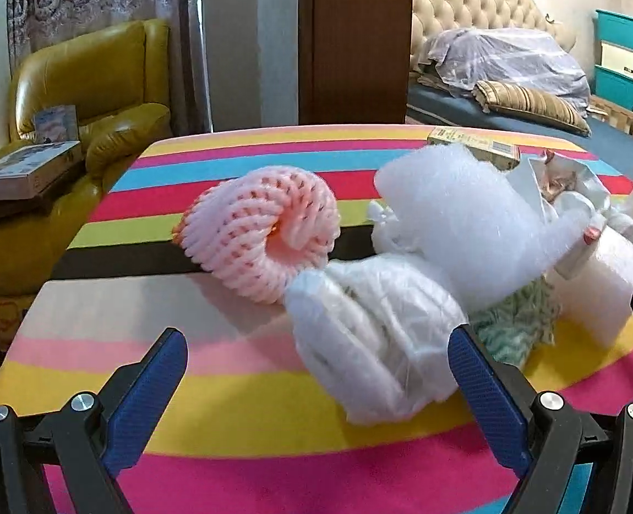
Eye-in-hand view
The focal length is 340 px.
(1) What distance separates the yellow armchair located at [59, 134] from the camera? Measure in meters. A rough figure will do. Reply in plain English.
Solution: The depth of the yellow armchair located at [59, 134] is 0.95 m.
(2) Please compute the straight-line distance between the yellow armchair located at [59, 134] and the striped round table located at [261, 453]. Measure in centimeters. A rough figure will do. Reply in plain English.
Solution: The 3D distance between the yellow armchair located at [59, 134] and the striped round table located at [261, 453] comes to 137 cm.
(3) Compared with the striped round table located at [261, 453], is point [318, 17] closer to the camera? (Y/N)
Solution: N
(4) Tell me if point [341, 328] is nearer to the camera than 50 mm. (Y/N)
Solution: N
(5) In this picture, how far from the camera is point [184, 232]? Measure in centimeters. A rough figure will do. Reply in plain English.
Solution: Point [184, 232] lies at roughly 21 cm from the camera.
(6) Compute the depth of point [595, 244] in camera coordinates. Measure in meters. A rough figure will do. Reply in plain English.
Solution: The camera sees point [595, 244] at a depth of 0.13 m.
